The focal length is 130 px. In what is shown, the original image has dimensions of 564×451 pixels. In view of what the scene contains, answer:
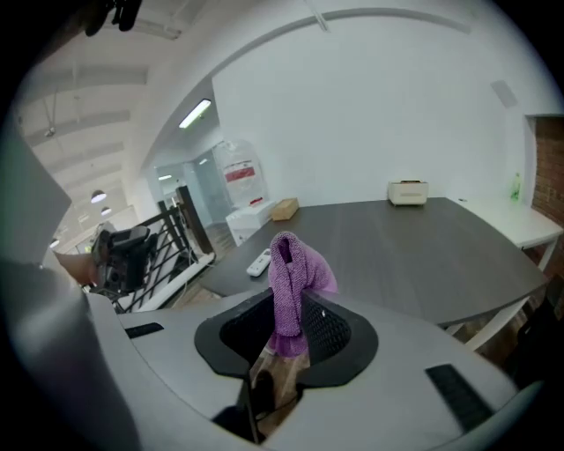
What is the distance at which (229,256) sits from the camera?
555 millimetres

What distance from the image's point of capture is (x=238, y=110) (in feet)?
2.759

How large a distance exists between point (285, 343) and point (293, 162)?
950 millimetres

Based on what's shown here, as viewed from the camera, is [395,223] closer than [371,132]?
Yes

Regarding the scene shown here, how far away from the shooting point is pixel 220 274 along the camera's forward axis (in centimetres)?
44.6

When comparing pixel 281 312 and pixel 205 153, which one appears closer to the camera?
pixel 281 312

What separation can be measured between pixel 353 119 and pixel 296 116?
36.4 cm

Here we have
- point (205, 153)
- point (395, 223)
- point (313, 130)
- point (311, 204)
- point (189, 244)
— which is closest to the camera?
point (395, 223)

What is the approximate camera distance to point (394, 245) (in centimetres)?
36.3

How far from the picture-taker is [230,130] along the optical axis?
937mm

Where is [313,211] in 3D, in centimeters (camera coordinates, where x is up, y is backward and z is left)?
(7.6, -84.5, -17.0)

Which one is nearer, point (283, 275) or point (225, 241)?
point (283, 275)

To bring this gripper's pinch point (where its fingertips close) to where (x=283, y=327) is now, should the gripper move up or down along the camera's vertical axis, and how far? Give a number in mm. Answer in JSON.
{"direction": "down", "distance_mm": 31}

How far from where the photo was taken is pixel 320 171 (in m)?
0.842

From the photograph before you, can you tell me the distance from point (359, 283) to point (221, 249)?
2607 millimetres

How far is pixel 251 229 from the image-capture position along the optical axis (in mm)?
866

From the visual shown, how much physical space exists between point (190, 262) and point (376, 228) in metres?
2.455

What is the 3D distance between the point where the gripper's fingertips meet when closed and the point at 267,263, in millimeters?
339

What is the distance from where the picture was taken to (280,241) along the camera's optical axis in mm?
107

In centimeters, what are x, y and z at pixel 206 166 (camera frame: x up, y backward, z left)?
(177.8, -354.6, 247.6)

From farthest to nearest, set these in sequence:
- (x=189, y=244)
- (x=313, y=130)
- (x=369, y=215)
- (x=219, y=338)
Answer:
1. (x=189, y=244)
2. (x=313, y=130)
3. (x=369, y=215)
4. (x=219, y=338)

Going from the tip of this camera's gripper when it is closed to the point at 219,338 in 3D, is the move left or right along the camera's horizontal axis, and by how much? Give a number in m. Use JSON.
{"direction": "left", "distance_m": 0.023}

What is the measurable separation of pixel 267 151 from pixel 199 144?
3.762m

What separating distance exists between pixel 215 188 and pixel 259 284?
165.30 inches

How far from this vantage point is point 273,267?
0.102m

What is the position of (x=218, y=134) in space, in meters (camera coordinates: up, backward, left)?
(2.341, -2.865, 1.803)

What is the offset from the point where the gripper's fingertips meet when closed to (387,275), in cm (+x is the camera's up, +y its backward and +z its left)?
(-7.8, -17.0, -26.1)
